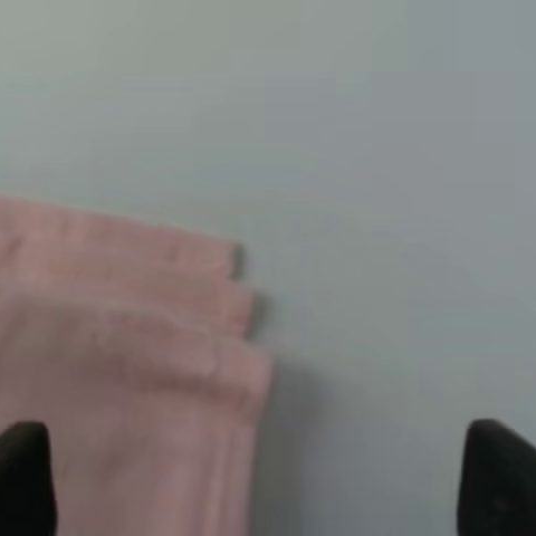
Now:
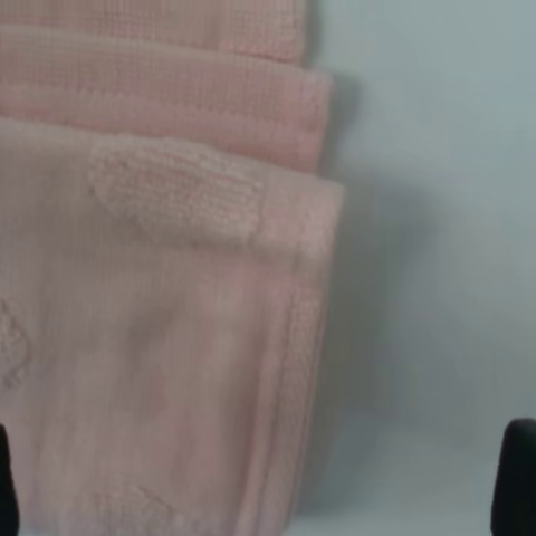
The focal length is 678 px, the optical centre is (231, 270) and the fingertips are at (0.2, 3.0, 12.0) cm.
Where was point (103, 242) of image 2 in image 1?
[95, 380]
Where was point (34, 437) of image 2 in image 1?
out of view
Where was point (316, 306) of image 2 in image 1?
[251, 440]
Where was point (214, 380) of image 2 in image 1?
[172, 501]
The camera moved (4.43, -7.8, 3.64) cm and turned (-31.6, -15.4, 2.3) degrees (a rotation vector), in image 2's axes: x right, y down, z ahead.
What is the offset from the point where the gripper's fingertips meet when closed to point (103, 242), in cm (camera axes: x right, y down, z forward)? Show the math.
Same point in image 1: (95, 380)
Lens distortion: small
With the camera's turn undone = (95, 380) rotated by (31.6, 15.4, -2.3) degrees = (278, -8)
Parallax in y = -8 - 242 = -250 px
Pixels from centre = -8 - 270 = -278 px
Depth = (focal length * move down - pixels from centre * move ahead) / parallax = (678 * (-7.8) - (-278) * 3.64) / (-250) = (-5288.4 - (-1011.92)) / (-250) = -4276.48 / (-250) = 17.1 cm
Right of the camera = (x - centre x) * depth / focal length = (103 - 231) * 17.1 / 678 = -3.2 cm
Down from the camera = (y - centre y) * depth / focal length = (242 - 270) * 17.1 / 678 = -0.7 cm
From the fingertips = (right, down, depth) - fingertips = (-3.2, -0.7, 17.1) - (0.2, 3.0, 12.0) = (-3.4, -3.7, 5.1) cm
Between the fingers? no
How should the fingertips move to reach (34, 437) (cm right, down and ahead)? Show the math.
Same point in image 1: out of view, so can't triangulate
Estimated depth: about 18.6 cm
Right of the camera = (x - centre x) * depth / focal length = (34 - 231) * 18.6 / 678 = -5.4 cm
Down from the camera = (y - centre y) * depth / focal length = (437 - 270) * 18.6 / 678 = 4.6 cm
From the fingertips = (right, down, depth) - fingertips = (-5.4, 4.6, 18.6) - (0.2, 3.0, 12.0) = (-5.6, 1.6, 6.6) cm
Between the fingers? no
